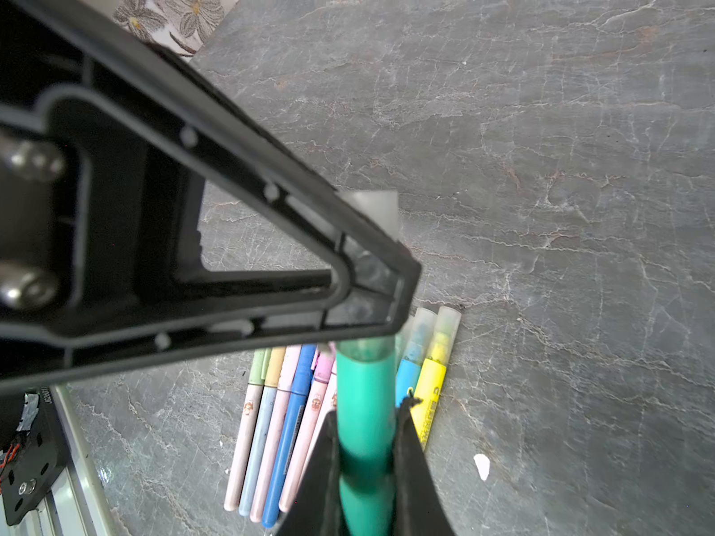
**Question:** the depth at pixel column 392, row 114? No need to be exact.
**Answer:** 308 millimetres.

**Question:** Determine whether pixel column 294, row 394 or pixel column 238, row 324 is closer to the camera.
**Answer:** Pixel column 238, row 324.

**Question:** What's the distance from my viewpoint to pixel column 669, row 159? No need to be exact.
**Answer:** 196 millimetres.

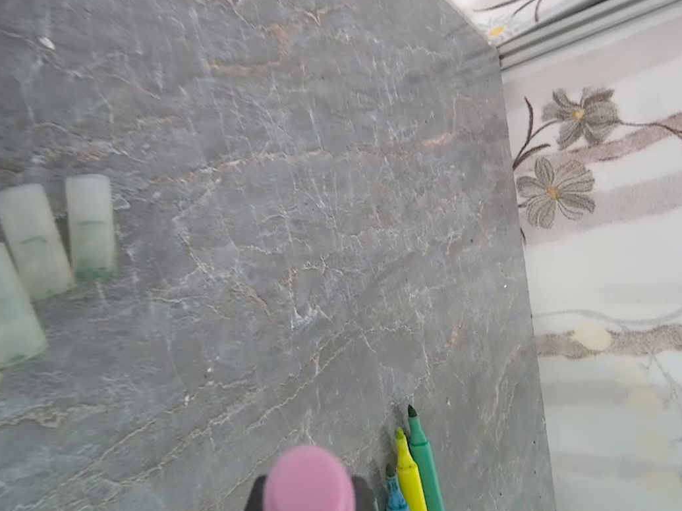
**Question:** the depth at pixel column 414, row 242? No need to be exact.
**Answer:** 375 millimetres.

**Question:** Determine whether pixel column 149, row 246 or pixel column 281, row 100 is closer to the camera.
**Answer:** Pixel column 149, row 246.

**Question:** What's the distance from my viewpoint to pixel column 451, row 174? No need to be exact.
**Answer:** 455 millimetres.

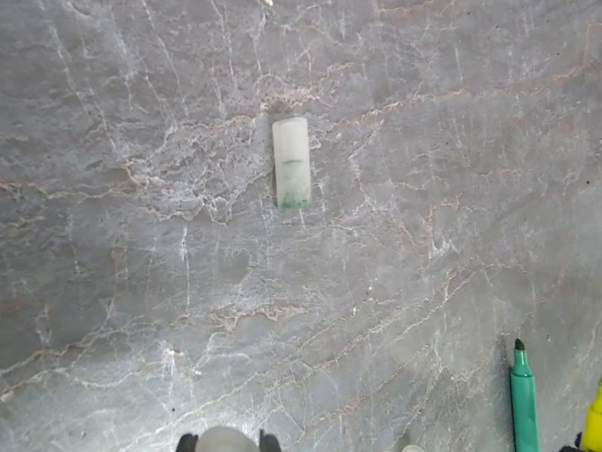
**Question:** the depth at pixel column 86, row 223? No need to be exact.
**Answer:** 111 millimetres.

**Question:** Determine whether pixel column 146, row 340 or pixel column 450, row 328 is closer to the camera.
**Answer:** Pixel column 146, row 340.

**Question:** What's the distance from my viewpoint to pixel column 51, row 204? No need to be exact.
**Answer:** 104 millimetres.

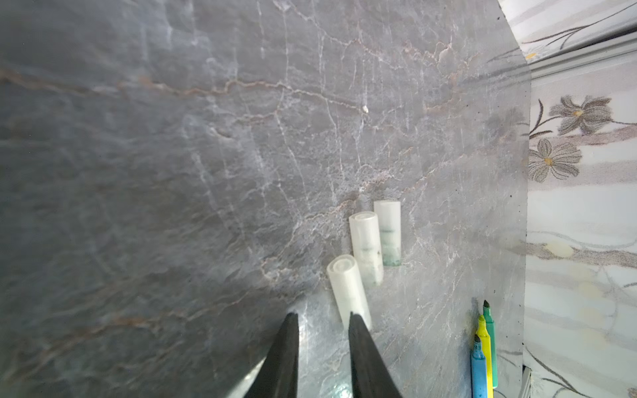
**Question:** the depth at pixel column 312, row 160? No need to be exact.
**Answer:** 105 millimetres.

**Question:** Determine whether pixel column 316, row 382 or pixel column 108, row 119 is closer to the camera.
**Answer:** Pixel column 108, row 119.

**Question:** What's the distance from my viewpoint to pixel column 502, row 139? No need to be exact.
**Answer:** 345 millimetres.

